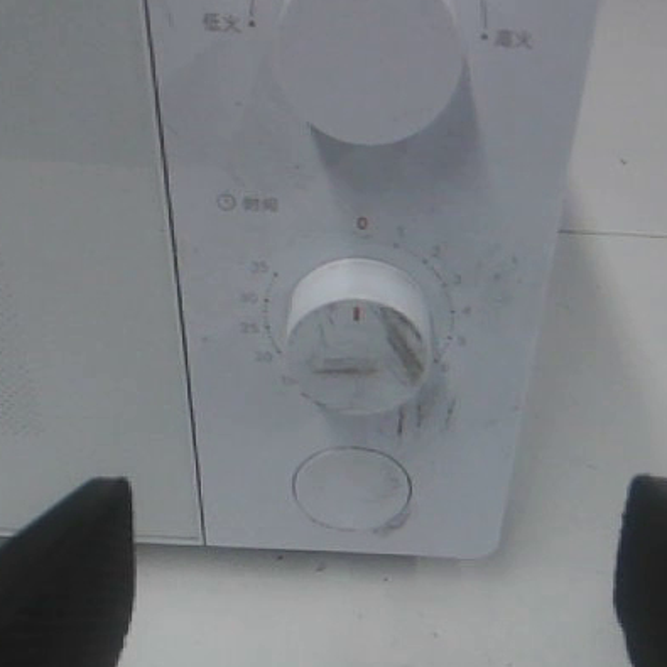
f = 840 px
Q: On screen, must the timer knob move down or up to reach the round button?
A: down
Q: Is the round button narrow enough for gripper fingers that max out at 14 mm? Answer yes or no.
A: no
